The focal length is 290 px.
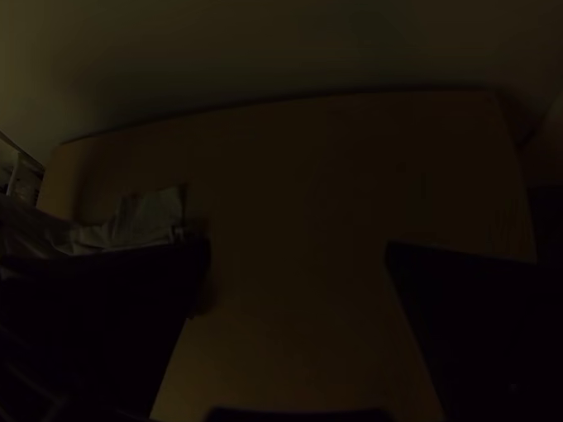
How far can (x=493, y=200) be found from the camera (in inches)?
13.53

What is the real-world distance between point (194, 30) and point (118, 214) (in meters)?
0.369

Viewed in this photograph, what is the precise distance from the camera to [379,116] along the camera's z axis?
1.423 ft

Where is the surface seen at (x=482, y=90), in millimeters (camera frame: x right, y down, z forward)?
(371, -213, 392)

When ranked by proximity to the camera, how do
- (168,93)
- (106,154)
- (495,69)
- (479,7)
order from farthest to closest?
(106,154) → (168,93) → (495,69) → (479,7)

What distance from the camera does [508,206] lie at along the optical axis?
332 mm

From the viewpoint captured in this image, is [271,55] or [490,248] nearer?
[490,248]

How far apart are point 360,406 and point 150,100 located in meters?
0.685

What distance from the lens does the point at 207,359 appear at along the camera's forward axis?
1.289 ft

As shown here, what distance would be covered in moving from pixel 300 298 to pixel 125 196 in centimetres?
40.8

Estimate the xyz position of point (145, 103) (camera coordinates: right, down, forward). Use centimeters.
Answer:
(-30.8, -23.0, 55.1)

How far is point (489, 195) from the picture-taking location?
0.347 meters

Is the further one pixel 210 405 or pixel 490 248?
pixel 210 405

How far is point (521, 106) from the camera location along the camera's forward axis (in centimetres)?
45.4

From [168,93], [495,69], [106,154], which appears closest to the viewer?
[495,69]

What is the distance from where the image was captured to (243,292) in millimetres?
410

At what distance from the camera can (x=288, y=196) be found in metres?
0.435

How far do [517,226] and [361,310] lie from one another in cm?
27.1

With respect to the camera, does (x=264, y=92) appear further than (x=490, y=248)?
Yes

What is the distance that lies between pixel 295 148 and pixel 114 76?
0.405 meters

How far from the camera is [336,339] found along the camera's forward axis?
1.176ft

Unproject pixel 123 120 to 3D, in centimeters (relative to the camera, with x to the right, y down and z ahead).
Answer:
(-40.4, -21.4, 61.3)

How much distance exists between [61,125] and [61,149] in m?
0.096
